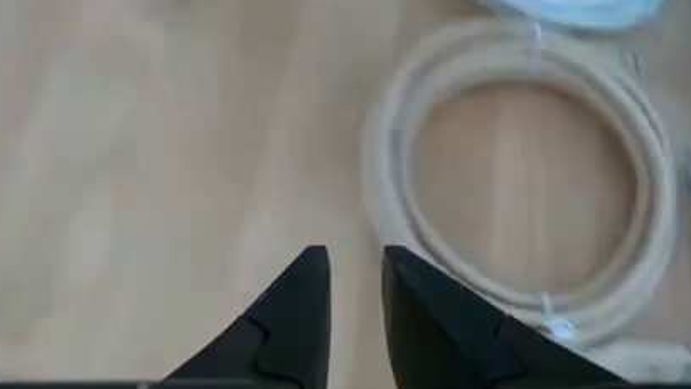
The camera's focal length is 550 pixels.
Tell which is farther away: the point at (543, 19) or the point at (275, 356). point at (543, 19)
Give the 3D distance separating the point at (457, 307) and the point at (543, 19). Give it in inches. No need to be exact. 8
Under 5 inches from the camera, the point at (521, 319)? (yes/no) No.
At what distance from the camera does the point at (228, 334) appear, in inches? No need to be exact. 3
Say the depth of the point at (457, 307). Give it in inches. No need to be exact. 3
